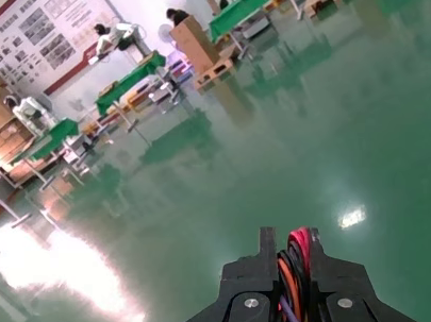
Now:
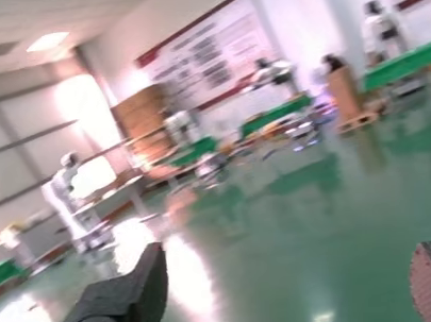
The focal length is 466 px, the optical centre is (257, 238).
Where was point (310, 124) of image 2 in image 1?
[169, 85]
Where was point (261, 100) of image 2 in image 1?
[112, 69]
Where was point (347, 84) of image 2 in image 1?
[195, 36]
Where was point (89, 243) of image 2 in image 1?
out of view
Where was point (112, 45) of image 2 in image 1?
out of view
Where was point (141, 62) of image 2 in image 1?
out of view
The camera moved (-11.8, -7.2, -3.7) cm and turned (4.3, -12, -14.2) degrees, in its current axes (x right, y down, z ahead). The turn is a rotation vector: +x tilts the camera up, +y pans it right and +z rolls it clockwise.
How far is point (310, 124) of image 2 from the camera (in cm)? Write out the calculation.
Same point in image 1: (169, 85)
Lens distortion: small
With the camera's turn undone = (169, 85) rotated by (-4.3, 12, 14.2) degrees = (302, 119)
Shift in x = 302 - 310 = -8 px, too small to triangulate
Depth by eye: about 719.9 cm
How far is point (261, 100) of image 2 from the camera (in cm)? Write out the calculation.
Same point in image 1: (112, 69)
Lens distortion: small
With the camera's turn undone = (112, 69) rotated by (-4.3, 12, 14.2) degrees = (254, 95)
Shift in x = 254 - 261 = -7 px, too small to triangulate
Depth by eye: about 764.0 cm
